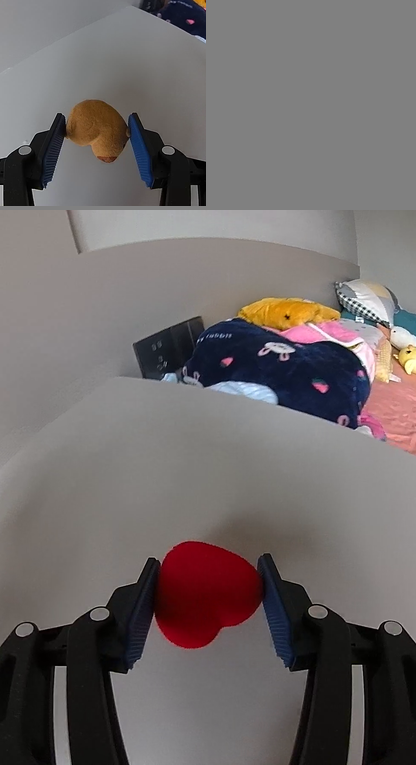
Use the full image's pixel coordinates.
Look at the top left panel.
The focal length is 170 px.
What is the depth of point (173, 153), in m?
0.069
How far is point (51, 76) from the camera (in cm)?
20.8
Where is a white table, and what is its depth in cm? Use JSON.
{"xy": [179, 75], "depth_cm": 23.0}
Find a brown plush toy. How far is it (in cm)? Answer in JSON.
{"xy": [95, 129], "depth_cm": 9.8}
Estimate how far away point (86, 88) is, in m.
0.201
